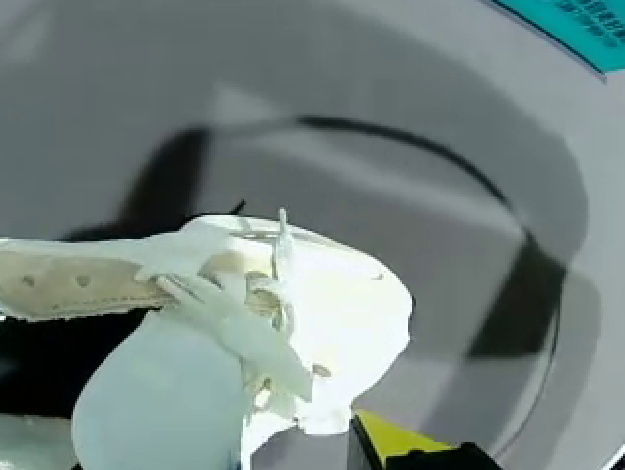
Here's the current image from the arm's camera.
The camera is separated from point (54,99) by 17.8cm.
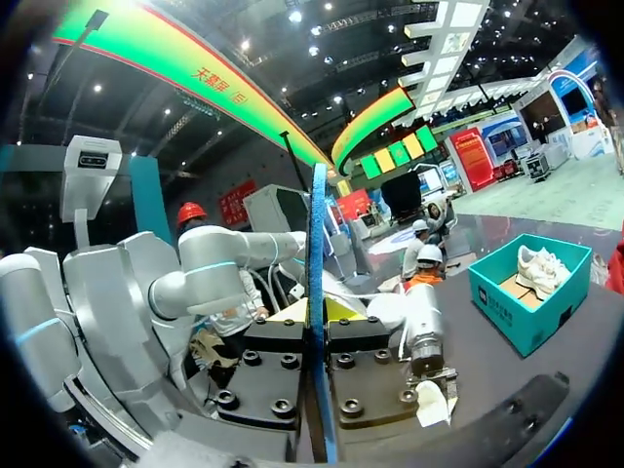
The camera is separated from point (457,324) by 48.4cm.
